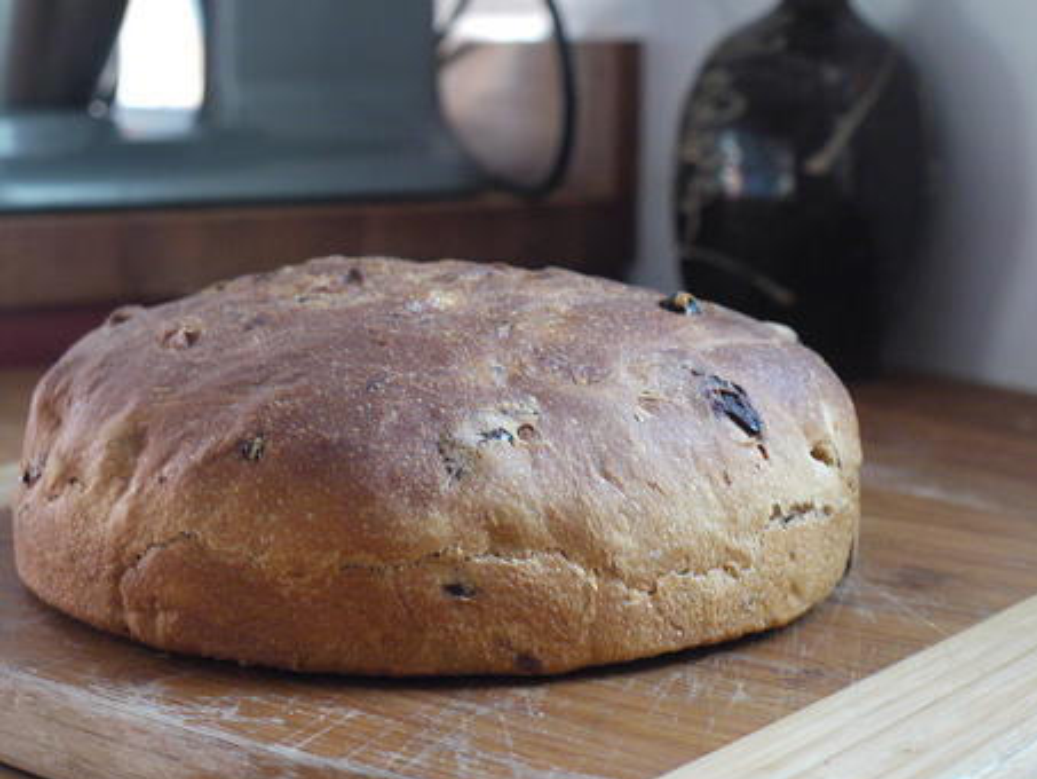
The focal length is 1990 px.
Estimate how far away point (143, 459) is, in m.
0.506
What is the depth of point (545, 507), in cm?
49.2
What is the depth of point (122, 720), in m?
0.468
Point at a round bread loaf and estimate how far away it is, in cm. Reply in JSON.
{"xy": [433, 473], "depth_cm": 48.7}
